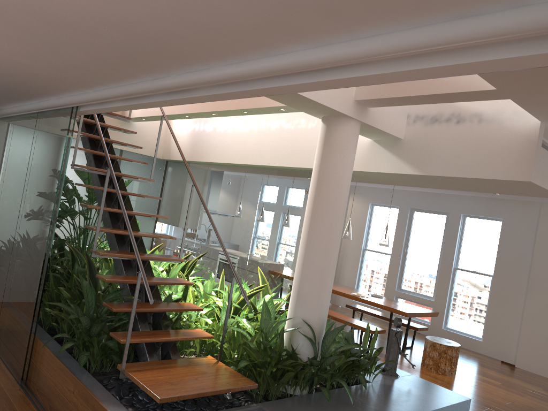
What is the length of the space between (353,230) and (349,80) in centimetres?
876

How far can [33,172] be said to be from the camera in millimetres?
4371

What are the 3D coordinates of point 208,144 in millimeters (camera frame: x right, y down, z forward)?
(-900, -834, 6518)

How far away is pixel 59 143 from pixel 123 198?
0.78 metres

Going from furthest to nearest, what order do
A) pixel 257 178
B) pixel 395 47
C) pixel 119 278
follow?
pixel 257 178 > pixel 119 278 > pixel 395 47

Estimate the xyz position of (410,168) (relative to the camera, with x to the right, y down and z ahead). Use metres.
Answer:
(1.20, -0.33, 4.15)

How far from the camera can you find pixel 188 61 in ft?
7.36

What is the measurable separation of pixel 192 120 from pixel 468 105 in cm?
416

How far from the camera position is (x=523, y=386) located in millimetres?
6461

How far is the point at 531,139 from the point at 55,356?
12.7 feet

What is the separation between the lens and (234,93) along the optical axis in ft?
7.81

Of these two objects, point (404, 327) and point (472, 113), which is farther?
point (404, 327)

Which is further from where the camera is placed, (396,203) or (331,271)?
(396,203)

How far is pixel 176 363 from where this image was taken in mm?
3422

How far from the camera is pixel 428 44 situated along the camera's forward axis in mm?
1407

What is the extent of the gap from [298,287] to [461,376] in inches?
153

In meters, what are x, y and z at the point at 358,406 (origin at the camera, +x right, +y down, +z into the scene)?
(0.65, 1.55, 3.64)

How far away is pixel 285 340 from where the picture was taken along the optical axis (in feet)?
12.6

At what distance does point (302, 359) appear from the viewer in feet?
12.3

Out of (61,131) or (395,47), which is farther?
(61,131)

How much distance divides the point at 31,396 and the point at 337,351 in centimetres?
240

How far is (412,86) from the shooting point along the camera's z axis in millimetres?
3366

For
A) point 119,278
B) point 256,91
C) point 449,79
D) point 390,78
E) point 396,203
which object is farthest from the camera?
point 396,203
